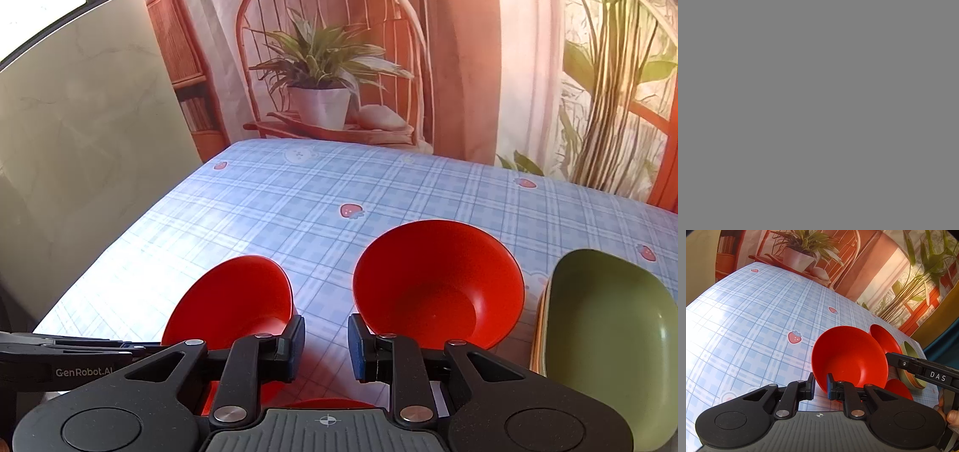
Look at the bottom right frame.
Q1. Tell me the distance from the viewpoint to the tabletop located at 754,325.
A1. 198 mm

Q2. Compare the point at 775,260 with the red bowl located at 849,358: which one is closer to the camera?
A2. the red bowl located at 849,358

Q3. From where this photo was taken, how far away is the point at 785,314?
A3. 247 mm

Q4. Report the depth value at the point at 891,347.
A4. 301 mm

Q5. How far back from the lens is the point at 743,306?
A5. 210 mm

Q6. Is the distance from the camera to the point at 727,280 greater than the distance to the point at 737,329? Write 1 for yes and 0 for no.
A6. 1

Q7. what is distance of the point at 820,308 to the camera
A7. 314 mm

